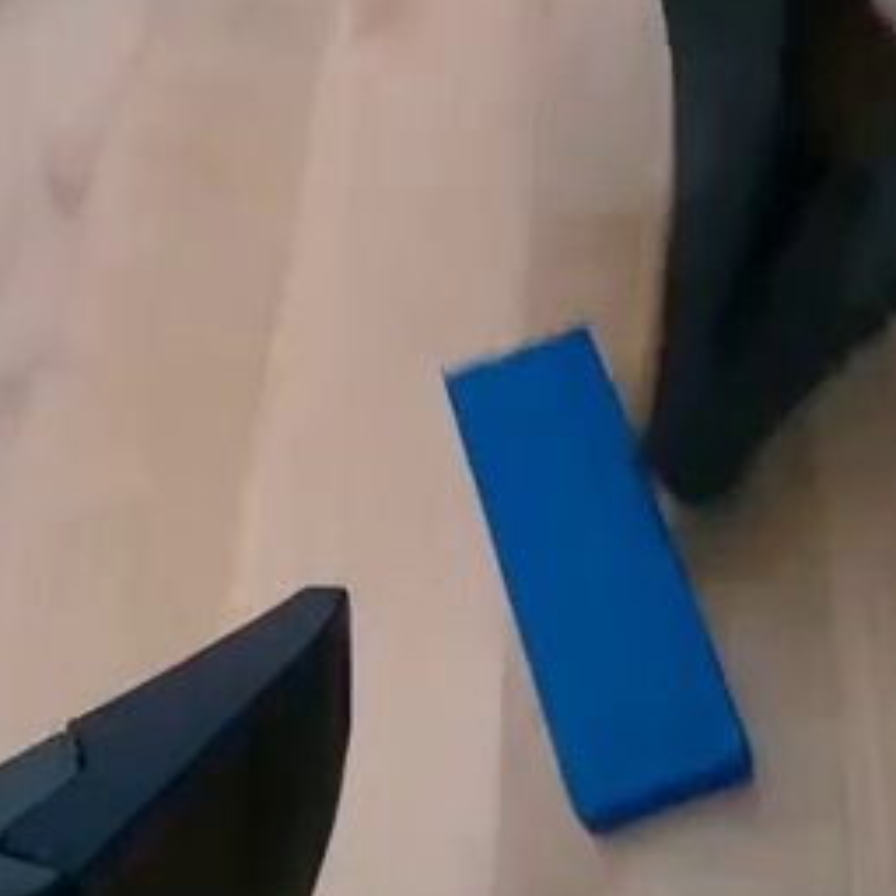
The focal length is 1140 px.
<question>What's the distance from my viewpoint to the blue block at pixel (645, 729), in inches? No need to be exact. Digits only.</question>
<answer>6</answer>
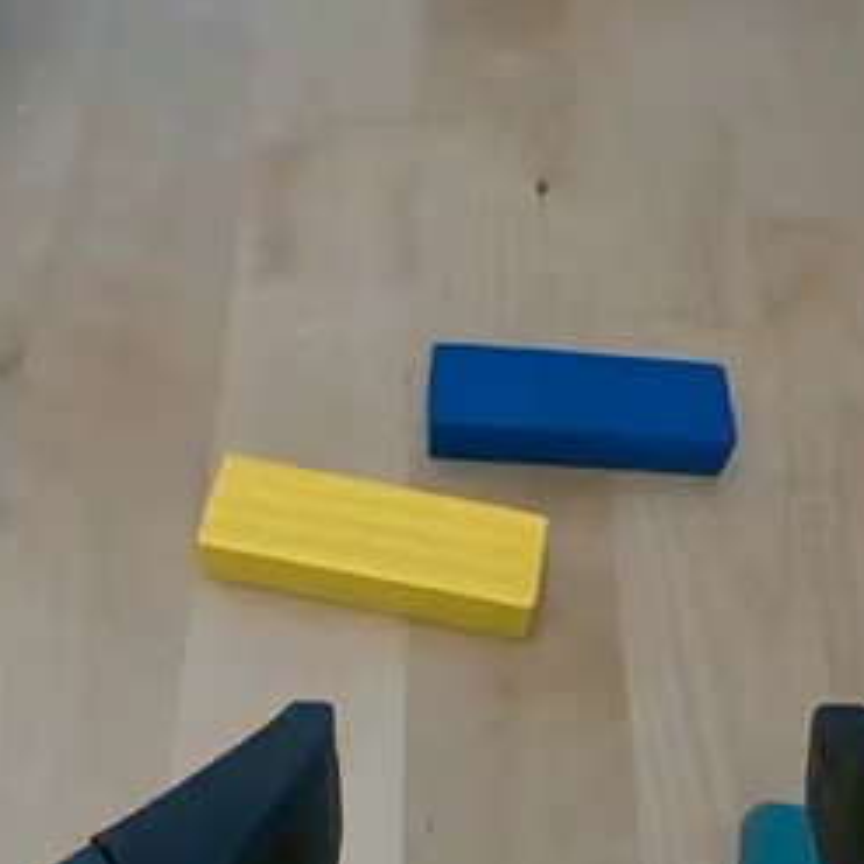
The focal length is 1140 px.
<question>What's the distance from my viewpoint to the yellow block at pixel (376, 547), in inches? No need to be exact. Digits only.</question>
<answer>9</answer>
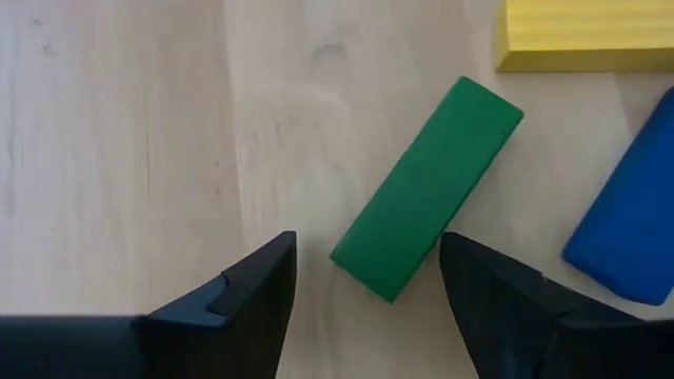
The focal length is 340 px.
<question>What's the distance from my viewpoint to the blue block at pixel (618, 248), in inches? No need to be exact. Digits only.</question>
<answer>4</answer>
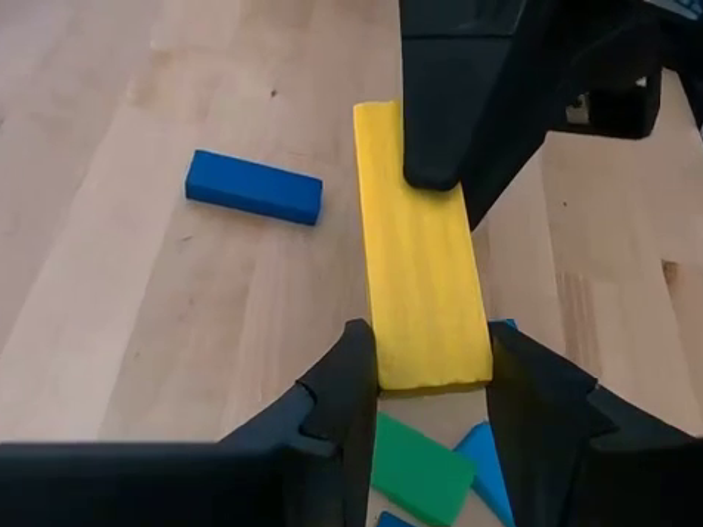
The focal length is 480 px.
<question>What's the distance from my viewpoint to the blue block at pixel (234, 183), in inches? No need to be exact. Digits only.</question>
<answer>10</answer>
